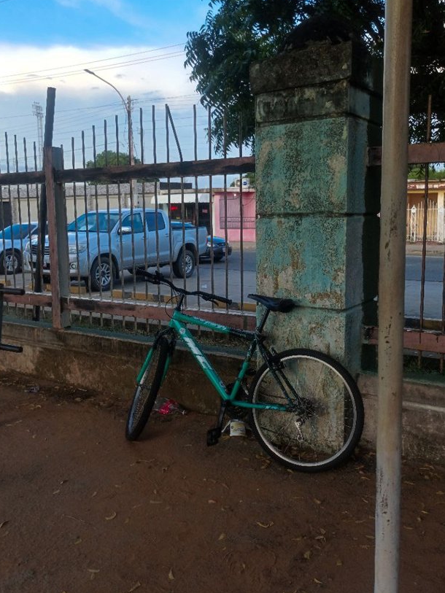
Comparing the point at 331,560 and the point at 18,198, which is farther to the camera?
the point at 18,198

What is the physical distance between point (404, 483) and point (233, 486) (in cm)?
105

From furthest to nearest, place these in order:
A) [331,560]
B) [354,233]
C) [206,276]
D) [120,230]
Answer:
[206,276] > [120,230] > [354,233] > [331,560]

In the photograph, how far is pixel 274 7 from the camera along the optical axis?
5412 millimetres

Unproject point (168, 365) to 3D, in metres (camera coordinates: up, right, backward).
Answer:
(-0.55, -0.43, -4.60)

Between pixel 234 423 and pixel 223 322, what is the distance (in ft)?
2.58

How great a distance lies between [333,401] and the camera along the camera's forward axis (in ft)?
12.4

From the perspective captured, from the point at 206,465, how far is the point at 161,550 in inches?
36.3

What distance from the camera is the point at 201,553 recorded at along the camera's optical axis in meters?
2.90

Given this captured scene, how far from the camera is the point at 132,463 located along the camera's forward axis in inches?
153

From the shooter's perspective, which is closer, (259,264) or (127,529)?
(127,529)

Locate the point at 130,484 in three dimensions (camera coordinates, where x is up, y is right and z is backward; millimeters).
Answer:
(-1187, -582, -3608)

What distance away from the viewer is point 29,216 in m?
5.89

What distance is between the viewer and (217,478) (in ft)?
11.9

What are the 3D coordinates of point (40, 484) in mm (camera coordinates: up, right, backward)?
(-1202, -1164, -3659)

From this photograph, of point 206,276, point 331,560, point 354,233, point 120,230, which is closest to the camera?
point 331,560

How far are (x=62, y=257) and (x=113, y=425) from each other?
1.76 meters

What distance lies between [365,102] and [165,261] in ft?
12.2

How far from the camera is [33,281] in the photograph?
234 inches

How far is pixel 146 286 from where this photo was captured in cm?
509

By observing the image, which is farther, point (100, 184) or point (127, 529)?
point (100, 184)

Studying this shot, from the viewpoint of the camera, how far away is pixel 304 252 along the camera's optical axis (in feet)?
12.5

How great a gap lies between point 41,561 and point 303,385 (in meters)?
1.90
